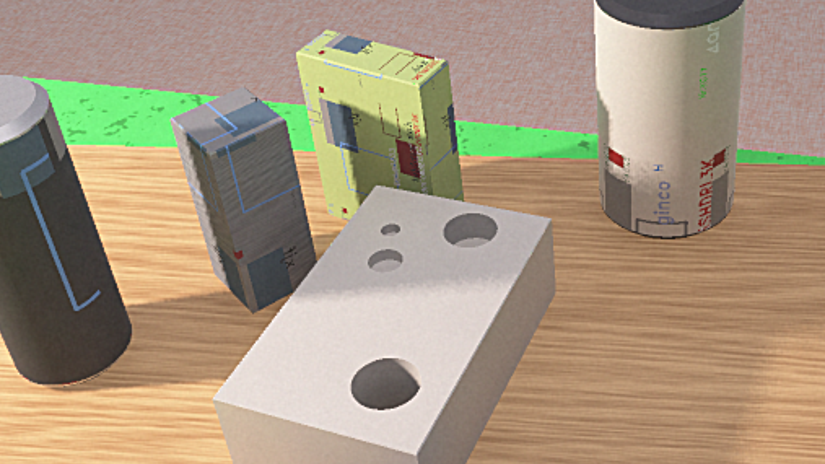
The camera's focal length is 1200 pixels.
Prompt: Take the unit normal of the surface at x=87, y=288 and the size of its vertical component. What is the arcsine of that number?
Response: approximately 0 deg

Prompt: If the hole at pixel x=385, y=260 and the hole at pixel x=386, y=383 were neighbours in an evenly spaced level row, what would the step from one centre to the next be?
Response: approximately 0.07 m

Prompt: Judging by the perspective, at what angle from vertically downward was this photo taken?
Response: approximately 52 deg

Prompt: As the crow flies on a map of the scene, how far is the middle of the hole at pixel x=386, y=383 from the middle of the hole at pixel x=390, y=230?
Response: approximately 0.09 m

